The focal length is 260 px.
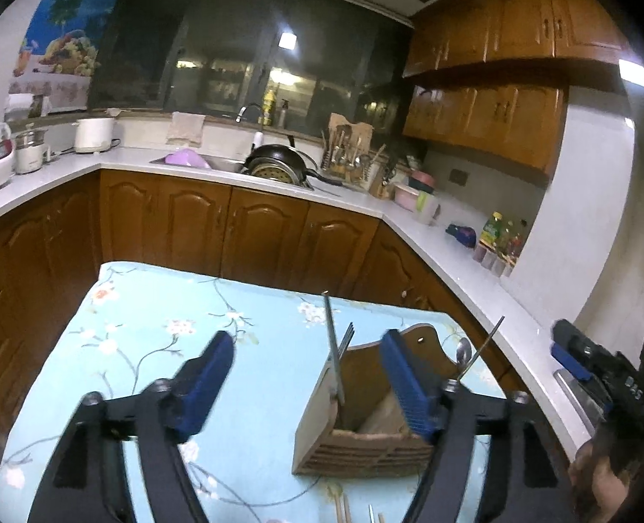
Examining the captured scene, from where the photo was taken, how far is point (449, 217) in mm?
1491

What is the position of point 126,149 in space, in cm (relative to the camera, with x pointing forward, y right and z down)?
(117.4, -119.0, -70.5)

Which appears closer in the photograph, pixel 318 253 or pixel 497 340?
pixel 497 340

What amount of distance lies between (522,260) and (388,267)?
57.6cm

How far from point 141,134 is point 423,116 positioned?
1803mm

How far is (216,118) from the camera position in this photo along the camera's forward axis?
4.351 feet

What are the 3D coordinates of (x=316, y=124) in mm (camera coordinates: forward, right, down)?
(1584, -27, -914)

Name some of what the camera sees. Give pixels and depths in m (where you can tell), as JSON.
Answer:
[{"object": "floral tablecloth", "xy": [156, 327], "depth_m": 0.320}, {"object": "fork", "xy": [346, 338]}, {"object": "wooden utensil holder", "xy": [360, 438], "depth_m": 0.165}, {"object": "spoon", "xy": [463, 351], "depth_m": 0.230}]

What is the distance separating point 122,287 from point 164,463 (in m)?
0.438

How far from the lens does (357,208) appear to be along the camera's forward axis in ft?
3.923

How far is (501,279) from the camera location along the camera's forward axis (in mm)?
836

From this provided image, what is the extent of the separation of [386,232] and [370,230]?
0.354ft

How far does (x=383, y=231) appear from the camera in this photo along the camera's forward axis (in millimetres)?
1188

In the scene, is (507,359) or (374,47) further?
(374,47)

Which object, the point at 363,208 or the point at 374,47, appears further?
the point at 374,47

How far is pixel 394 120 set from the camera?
5.446ft

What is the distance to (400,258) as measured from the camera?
1.023 meters

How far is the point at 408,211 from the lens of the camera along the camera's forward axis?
1.521 metres
